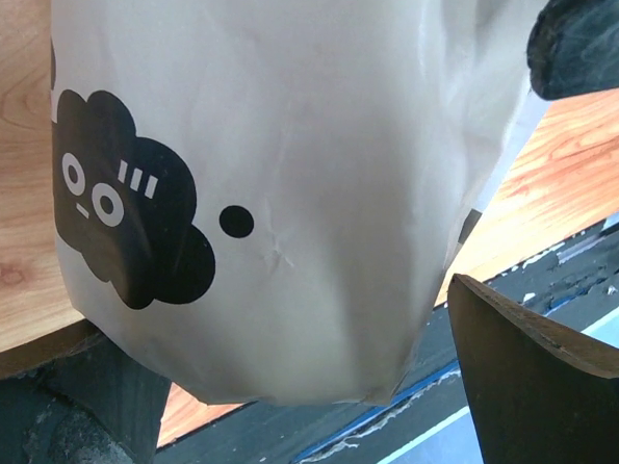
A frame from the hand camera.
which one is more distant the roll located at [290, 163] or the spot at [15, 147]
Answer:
It would be the spot at [15, 147].
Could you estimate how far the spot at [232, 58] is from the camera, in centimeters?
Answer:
6.6 cm from the camera.
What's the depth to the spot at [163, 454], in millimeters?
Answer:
It's about 224 mm away.
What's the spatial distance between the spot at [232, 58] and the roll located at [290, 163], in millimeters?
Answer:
Close to 18 mm.
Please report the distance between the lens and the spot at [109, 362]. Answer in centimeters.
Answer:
Roughly 9.1 cm from the viewpoint.
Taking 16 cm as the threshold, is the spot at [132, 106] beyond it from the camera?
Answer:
nope
